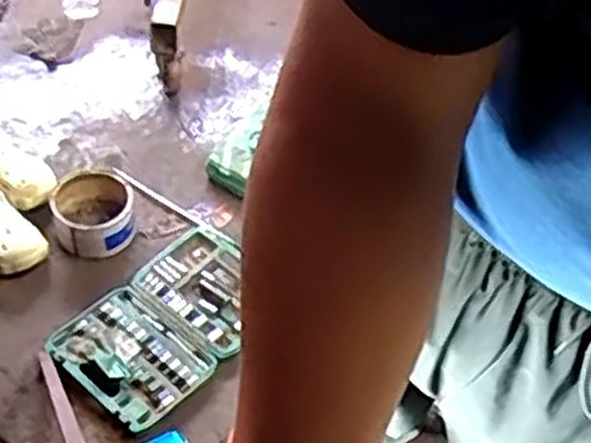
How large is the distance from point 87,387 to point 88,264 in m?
0.278

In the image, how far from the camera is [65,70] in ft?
6.649

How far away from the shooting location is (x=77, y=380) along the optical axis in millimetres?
1445

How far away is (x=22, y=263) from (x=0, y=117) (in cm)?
41.9

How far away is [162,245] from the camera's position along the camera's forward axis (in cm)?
167.8

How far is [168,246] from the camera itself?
65.55 inches

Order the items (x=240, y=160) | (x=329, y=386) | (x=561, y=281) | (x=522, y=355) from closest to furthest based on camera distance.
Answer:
1. (x=329, y=386)
2. (x=561, y=281)
3. (x=522, y=355)
4. (x=240, y=160)

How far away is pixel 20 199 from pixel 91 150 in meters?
0.220

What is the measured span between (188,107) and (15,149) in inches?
15.64

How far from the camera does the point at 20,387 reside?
1.454 m

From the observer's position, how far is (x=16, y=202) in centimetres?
167.9

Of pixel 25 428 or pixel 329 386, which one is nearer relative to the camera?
pixel 329 386

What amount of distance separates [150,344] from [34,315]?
221 millimetres

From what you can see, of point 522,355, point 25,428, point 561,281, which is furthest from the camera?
point 25,428

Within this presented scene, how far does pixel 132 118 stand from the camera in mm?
1979

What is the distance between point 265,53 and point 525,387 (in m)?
1.652

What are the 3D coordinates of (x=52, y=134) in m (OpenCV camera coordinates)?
(-0.532, -0.190, 1.885)

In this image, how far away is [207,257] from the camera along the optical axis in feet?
5.420

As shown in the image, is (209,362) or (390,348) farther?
(209,362)

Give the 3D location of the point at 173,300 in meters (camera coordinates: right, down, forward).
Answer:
(-0.224, 0.145, 1.582)

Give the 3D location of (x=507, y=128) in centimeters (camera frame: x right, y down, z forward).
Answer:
(10.9, -4.8, 45.0)

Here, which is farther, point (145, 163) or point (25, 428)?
point (145, 163)

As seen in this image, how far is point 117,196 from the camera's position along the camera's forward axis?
1743 mm
